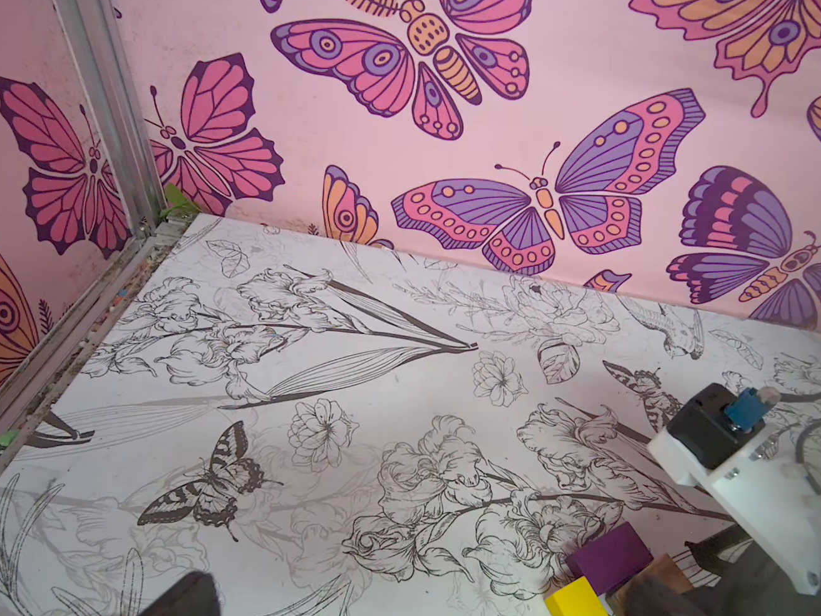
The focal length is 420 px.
### Say the yellow rectangular block @ (x=574, y=605) is blown rightward. Does it drift toward the middle or the edge of the image?
the edge

### Suppose the image is mirrored so that its left and right trade places. Is the purple block @ (x=615, y=556) then on the left or right side?
left

### Should a rope on the purple block @ (x=615, y=556) be pulled rightwards to centre it in the frame?
no

